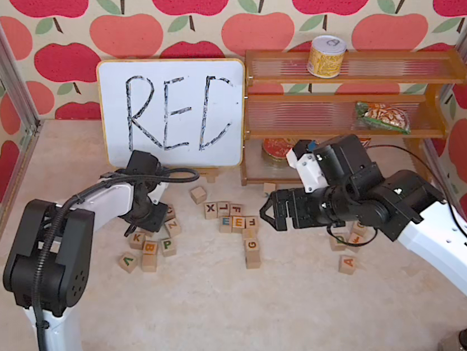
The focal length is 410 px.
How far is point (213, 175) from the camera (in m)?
1.072
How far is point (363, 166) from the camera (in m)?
0.567
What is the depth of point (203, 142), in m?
1.029
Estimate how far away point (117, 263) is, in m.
0.932
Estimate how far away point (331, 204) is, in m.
0.618
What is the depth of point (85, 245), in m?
0.538
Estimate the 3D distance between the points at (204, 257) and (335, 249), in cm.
31.0
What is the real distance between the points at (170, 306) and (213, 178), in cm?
34.7
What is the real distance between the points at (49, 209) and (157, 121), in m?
0.478
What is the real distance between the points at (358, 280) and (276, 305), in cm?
19.8
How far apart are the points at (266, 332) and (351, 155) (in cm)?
46.6
